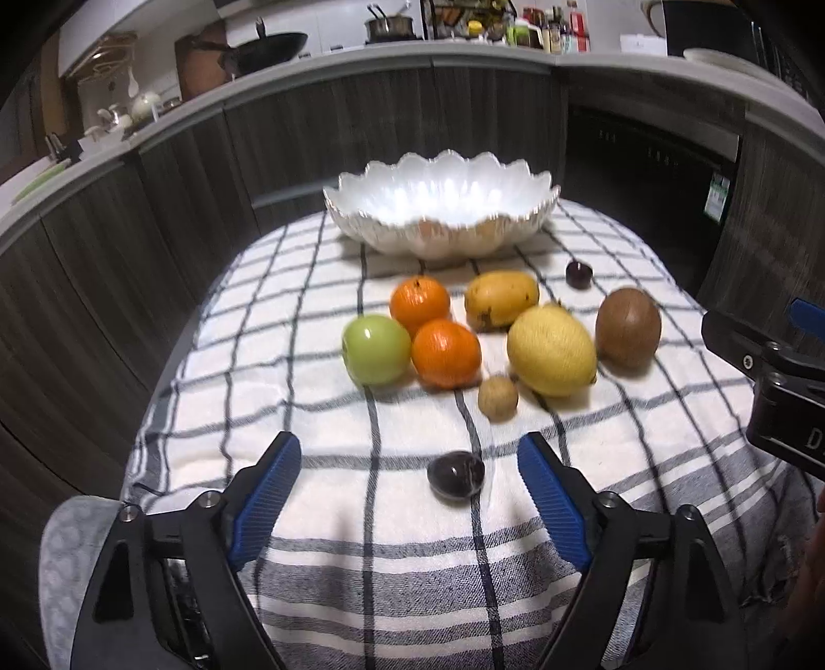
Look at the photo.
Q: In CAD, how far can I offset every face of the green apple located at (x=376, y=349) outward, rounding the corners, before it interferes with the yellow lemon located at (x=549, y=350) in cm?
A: 6.2 cm
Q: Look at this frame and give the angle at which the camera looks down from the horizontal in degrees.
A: 43 degrees
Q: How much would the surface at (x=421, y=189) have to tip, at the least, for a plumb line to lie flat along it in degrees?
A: 49 degrees
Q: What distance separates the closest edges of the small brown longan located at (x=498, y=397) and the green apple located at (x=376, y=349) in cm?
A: 4.7 cm
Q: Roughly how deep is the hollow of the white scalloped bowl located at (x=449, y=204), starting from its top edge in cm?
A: 6.3 cm
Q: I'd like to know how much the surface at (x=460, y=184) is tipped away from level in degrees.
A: 46 degrees
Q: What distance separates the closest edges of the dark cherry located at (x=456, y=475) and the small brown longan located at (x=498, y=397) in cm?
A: 3.5 cm
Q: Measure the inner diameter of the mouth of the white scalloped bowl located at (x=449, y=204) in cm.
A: 27.4 cm
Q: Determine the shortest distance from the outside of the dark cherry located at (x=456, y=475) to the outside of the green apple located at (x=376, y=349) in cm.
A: 6.2 cm
